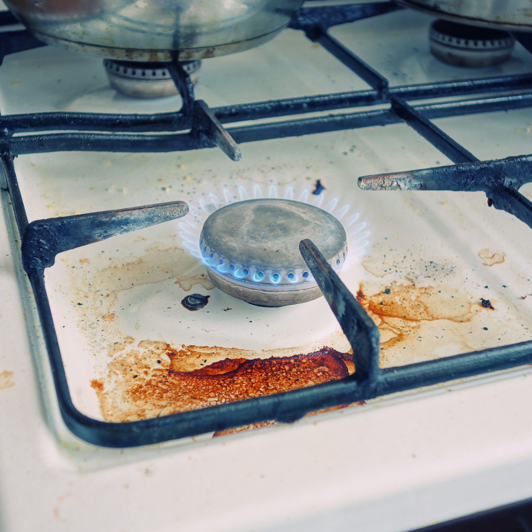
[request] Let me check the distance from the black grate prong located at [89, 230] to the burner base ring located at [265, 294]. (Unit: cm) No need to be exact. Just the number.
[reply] 9
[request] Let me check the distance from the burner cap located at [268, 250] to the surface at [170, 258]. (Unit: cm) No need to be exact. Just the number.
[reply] 8
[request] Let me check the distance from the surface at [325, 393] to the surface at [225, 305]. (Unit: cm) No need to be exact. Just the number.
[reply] 11
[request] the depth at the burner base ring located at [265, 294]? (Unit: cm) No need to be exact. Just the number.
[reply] 41
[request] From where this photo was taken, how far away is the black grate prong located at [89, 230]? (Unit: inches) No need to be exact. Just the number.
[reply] 16
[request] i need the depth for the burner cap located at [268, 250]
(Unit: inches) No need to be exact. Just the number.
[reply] 16
